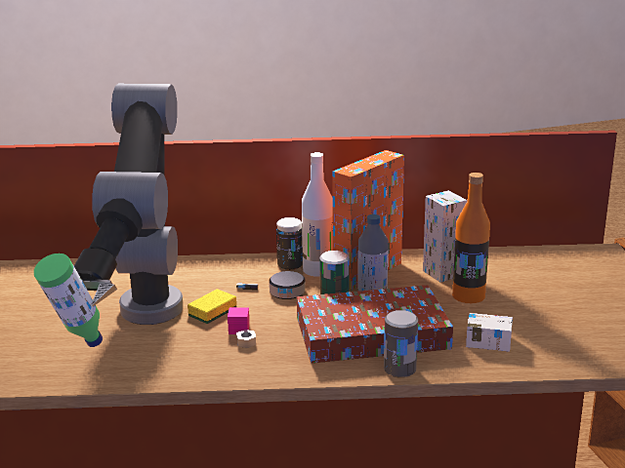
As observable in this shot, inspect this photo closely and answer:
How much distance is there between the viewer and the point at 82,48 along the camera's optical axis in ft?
16.988

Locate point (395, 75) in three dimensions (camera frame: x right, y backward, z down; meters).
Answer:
(0.518, -5.811, -0.985)

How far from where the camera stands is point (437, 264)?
2.240 meters

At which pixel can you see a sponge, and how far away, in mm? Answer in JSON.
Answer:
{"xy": [211, 306], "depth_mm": 2091}

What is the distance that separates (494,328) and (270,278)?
55.3cm

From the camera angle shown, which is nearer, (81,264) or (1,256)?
(81,264)

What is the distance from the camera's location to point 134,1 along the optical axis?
16.938ft

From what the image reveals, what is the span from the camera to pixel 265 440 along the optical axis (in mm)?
2824

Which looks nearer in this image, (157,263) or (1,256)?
(157,263)

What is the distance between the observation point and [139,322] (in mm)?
2076

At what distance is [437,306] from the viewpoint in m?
2.024

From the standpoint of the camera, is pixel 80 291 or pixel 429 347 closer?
pixel 80 291

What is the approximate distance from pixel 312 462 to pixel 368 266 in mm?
969

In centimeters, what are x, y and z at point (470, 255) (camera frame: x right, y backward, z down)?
(35.4, -210.0, 4.9)

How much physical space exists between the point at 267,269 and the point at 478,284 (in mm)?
526

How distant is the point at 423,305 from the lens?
2.028 meters

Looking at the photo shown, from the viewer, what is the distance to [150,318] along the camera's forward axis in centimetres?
207.0

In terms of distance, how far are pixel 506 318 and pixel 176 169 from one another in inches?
38.08

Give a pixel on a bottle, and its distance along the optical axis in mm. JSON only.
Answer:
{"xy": [373, 256], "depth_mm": 2123}
